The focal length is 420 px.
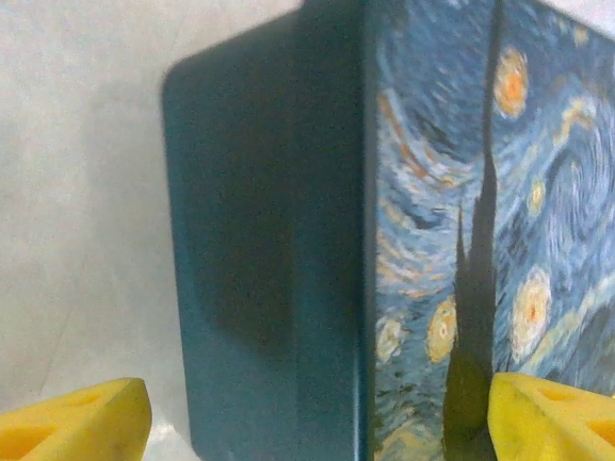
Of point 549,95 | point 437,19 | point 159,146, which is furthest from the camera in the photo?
point 159,146

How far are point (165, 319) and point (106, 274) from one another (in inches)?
0.84

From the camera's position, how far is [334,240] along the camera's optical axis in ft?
0.209

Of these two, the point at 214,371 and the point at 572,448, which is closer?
the point at 572,448

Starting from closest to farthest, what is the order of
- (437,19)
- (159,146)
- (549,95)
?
(437,19)
(549,95)
(159,146)

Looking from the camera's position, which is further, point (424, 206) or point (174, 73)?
point (174, 73)

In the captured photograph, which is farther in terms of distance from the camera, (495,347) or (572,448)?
(495,347)

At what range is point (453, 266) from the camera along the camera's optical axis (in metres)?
0.073

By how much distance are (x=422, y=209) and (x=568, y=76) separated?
0.178 feet

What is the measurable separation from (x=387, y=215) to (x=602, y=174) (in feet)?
0.274

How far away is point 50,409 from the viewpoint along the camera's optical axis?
0.074 metres

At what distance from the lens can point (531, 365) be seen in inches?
3.97

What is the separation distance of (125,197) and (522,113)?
9.3 centimetres

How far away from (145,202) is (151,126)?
20mm

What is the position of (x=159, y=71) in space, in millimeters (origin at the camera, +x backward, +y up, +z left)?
(-109, 41, 38)

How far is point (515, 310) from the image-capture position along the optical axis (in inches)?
3.56

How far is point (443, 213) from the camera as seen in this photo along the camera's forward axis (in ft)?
0.228

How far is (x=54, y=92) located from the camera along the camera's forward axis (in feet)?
0.312

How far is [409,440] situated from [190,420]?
7.8 centimetres

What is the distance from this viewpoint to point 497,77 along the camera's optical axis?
0.243 feet

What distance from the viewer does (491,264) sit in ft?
0.267

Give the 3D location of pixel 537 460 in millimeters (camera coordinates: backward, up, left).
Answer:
(-73, -41, -41)

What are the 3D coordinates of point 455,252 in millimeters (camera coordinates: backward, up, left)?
(-73, -4, -26)
